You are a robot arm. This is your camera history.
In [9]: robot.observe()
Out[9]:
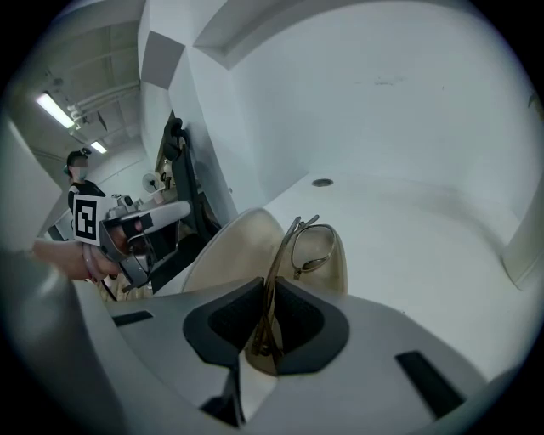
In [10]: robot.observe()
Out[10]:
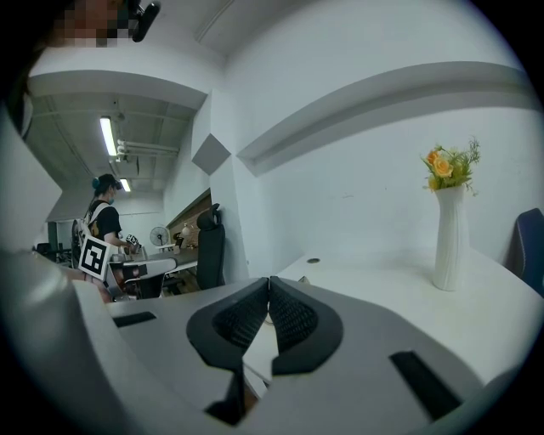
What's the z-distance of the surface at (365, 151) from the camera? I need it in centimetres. 48.7 centimetres
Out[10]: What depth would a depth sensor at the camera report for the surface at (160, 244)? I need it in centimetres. 373.8 centimetres
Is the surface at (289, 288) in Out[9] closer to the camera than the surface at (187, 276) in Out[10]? yes
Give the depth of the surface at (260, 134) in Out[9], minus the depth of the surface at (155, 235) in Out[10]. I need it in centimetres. -314.9 centimetres
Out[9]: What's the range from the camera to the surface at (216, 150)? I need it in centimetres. 50.0 centimetres
